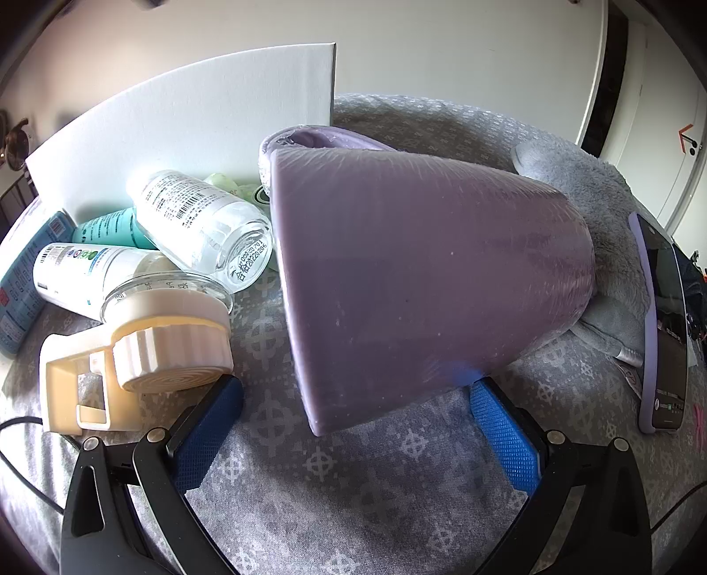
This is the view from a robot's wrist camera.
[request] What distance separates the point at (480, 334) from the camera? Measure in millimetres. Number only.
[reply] 73
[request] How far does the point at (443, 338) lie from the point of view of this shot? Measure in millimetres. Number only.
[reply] 69
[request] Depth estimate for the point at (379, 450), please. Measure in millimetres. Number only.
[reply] 100
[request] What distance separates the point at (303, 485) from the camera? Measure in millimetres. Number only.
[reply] 89
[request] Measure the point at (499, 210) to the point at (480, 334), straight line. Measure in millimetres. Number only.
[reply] 37
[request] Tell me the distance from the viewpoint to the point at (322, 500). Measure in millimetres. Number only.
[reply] 86
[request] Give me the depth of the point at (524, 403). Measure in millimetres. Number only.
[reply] 110
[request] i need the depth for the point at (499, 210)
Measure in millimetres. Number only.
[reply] 71
